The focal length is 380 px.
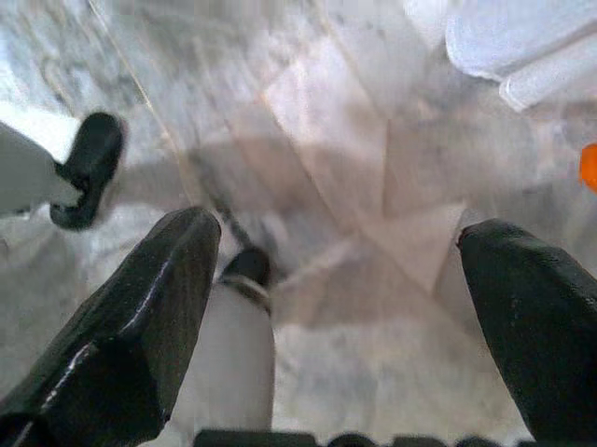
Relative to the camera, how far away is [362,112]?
2.089 ft

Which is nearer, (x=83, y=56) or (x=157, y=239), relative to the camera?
(x=157, y=239)

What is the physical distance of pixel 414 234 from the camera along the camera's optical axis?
658 mm

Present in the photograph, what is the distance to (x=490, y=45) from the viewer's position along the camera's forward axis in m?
0.565

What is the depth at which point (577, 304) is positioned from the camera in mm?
63

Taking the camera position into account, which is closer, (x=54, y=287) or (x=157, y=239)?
(x=157, y=239)

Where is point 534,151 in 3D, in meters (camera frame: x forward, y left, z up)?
(0.663, -0.419, 0.121)

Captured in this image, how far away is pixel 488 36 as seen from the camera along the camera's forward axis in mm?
559

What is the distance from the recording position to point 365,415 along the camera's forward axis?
2.215ft

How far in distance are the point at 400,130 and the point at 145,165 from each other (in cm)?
42.9

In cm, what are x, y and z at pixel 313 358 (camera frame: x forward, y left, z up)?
(65.8, -2.8, -24.4)

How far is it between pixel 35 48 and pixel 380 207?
0.608 metres

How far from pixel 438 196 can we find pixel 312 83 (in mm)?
291

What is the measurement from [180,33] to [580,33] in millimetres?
562

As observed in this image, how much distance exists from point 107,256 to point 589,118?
0.868 metres

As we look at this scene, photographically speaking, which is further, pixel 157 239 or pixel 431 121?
pixel 431 121

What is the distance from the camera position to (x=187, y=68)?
2.004ft

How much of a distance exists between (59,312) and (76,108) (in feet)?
1.098

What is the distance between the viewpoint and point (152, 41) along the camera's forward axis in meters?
0.603

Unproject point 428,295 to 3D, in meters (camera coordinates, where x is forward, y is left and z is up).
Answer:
(0.668, -0.232, -0.135)

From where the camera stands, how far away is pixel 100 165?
0.583m
